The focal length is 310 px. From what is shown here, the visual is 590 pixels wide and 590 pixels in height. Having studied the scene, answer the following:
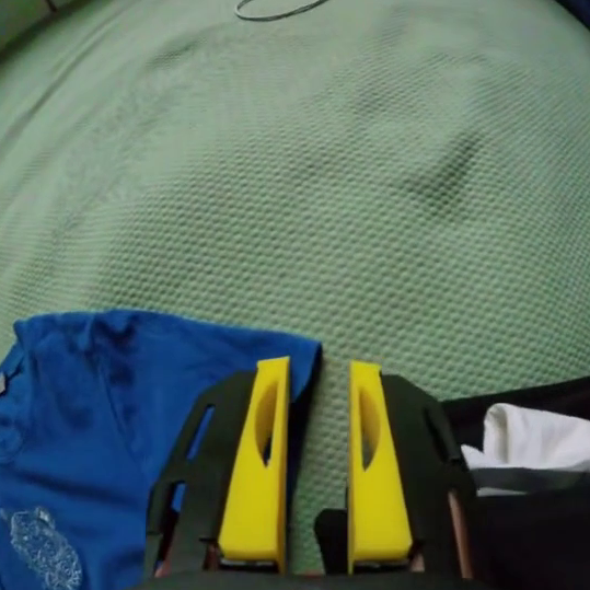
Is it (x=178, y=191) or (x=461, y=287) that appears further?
(x=178, y=191)

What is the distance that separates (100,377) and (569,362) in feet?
1.349

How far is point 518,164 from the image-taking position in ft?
0.810

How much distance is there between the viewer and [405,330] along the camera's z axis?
21.7 centimetres

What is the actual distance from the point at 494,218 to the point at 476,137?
9.6 centimetres

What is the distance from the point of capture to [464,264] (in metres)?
0.224

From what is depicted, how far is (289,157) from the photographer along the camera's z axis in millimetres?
276

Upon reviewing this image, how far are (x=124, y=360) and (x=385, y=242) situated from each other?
23.8cm

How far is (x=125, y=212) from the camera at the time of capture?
0.946 ft

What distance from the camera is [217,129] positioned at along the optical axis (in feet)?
0.989

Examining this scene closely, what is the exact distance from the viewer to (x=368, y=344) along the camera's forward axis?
0.218 meters

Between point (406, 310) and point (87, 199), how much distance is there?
1.163 ft

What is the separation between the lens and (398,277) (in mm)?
229

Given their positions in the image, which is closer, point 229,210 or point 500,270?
point 500,270

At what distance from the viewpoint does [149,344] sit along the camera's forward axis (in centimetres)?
24.2

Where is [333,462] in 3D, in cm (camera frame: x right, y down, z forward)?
(2.7, 12.1, 20.0)

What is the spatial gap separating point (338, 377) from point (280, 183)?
17.2 centimetres

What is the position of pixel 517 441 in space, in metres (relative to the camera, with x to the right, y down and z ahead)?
(0.122, 0.074, 0.125)

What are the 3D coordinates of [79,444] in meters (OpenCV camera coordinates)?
(-0.213, 0.128, 0.231)

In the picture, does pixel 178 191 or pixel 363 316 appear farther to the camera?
pixel 178 191

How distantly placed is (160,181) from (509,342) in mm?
347
